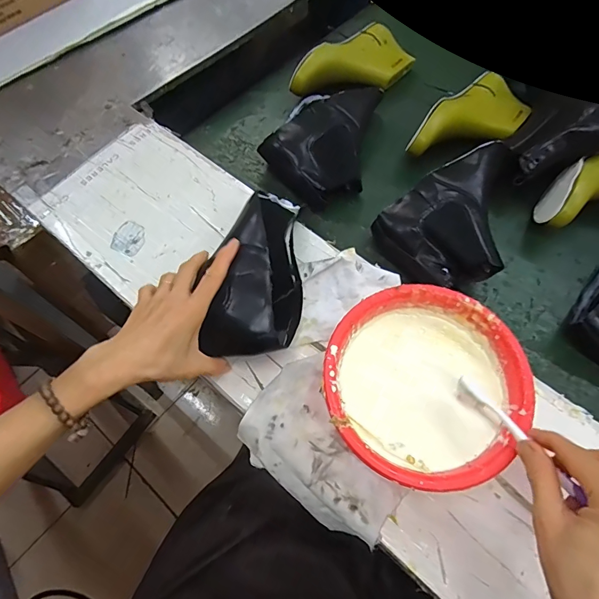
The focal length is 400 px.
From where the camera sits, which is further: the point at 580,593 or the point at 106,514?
the point at 106,514

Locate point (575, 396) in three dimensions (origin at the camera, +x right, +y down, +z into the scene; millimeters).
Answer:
(329, 116, 474)

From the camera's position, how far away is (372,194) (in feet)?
2.049

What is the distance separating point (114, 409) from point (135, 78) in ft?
2.886

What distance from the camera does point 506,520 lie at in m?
0.394

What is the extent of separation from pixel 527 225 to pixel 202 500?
588mm

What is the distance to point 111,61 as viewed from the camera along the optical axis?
0.702 meters

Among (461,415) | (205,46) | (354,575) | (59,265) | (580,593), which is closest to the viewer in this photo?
(580,593)

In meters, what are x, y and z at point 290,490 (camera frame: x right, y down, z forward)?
(-0.010, 0.210, 0.438)

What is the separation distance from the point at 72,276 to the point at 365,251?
31.77 inches

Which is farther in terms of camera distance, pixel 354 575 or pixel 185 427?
pixel 185 427

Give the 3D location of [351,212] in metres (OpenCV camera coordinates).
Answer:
(0.079, -0.133, 0.607)

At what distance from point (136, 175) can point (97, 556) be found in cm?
101.1

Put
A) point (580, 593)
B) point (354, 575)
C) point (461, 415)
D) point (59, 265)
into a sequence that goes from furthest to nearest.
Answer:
point (59, 265)
point (354, 575)
point (461, 415)
point (580, 593)

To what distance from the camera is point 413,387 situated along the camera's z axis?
16.16 inches

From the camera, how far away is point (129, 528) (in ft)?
3.509

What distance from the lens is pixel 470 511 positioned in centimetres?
39.9

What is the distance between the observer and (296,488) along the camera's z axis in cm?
43.6

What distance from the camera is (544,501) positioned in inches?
11.55

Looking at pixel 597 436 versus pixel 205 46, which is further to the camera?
pixel 205 46

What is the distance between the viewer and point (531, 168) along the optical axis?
0.554 meters

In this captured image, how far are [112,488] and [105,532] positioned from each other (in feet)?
0.347

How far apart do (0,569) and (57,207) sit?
0.942m
